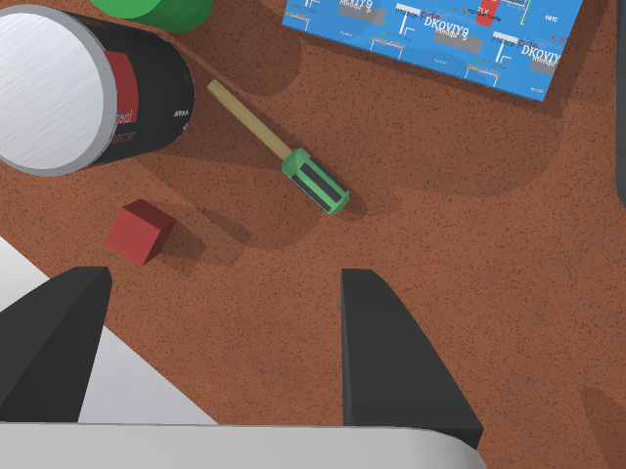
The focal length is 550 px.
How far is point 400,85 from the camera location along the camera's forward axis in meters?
0.323

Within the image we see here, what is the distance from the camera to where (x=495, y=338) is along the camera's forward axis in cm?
35.6

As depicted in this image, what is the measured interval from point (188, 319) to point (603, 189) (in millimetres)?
278

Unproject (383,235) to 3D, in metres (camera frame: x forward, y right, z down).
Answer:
(0.348, 0.045, 0.001)

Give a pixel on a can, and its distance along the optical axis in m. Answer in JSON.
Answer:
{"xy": [85, 91], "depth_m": 0.236}

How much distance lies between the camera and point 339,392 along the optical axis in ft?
1.248

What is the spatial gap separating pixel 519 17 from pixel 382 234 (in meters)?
0.144

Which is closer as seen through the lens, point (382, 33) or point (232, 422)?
point (382, 33)

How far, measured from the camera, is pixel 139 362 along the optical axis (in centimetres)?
135.5

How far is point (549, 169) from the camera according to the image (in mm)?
325

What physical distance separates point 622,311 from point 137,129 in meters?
0.304

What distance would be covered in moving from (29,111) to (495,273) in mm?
272

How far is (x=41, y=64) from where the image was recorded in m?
0.235

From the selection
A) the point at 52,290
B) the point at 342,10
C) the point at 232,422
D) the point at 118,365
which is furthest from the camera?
the point at 118,365

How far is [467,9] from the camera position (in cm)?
29.1

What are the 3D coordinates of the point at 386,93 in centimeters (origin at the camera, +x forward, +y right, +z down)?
(32.6, 4.4, -8.4)

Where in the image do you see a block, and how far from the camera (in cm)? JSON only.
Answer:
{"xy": [140, 232], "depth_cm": 33.9}

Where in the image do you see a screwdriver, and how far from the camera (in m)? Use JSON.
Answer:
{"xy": [294, 160], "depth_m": 0.324}

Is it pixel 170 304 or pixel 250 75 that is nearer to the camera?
pixel 250 75

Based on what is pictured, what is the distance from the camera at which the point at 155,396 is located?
137.5 centimetres
